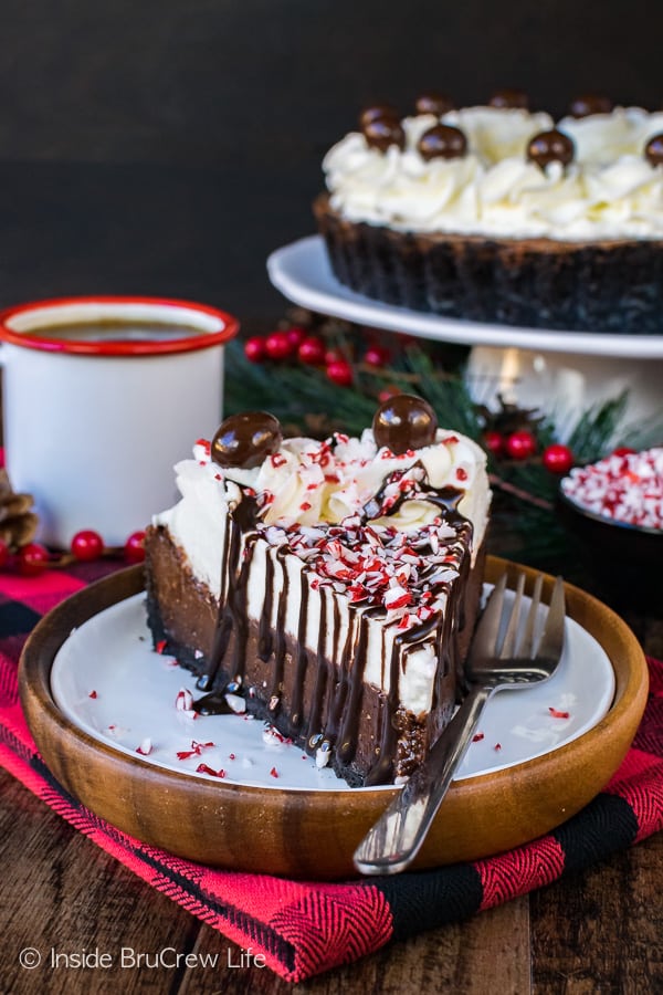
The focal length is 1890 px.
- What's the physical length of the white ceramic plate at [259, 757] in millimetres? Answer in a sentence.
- Tip to tip, the white ceramic plate at [259, 757] measures about 179 mm.
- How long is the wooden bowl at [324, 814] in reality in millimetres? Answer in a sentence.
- In the real world, the longest dimension of the wooden bowl at [324, 814] is about 168 mm.
